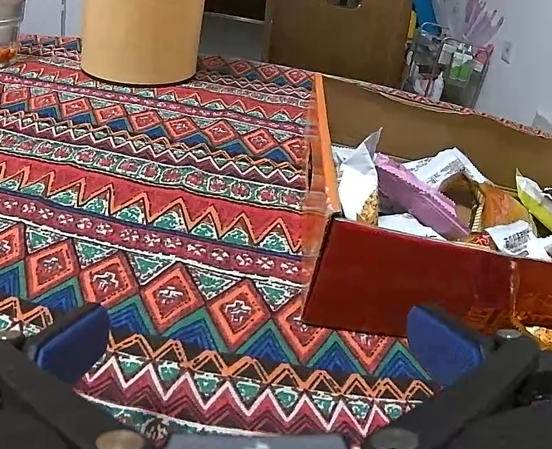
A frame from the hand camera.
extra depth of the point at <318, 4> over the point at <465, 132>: 0.62 metres.
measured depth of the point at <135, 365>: 0.20 metres.
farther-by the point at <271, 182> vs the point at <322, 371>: 0.14 metres.
